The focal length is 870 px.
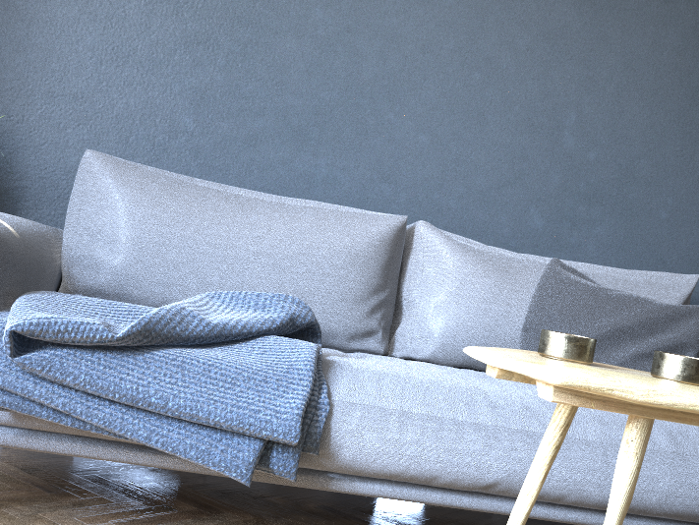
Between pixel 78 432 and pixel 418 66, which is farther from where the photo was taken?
pixel 418 66

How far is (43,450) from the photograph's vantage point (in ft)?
5.12

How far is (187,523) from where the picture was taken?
1931 millimetres

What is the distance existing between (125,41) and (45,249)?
715mm

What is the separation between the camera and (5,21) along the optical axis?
244 cm

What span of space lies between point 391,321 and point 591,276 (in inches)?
22.3

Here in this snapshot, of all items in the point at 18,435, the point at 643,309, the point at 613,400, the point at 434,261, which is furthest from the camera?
the point at 434,261

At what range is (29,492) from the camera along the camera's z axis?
1.95m

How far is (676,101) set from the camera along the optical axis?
2.78 meters

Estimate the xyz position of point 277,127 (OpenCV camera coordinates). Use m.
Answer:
(-0.21, -0.40, 2.57)

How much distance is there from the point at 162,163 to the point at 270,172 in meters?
0.31

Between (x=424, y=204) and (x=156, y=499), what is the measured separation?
1.16 metres

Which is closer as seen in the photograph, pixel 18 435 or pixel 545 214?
pixel 18 435

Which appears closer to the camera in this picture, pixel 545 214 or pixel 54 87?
pixel 54 87

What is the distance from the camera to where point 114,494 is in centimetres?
206

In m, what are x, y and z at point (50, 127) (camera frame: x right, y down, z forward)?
(-0.83, -0.38, 2.46)

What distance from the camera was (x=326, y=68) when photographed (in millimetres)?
2588

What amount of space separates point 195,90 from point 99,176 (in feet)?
1.62

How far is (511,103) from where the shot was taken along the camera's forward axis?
2687 mm

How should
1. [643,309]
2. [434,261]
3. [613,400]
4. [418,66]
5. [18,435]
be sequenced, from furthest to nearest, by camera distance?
[418,66]
[434,261]
[643,309]
[18,435]
[613,400]

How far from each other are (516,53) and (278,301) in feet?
4.15

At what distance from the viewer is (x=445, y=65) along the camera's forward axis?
104 inches

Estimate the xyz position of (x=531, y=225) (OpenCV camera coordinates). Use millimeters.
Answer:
(567, -115, 2705)
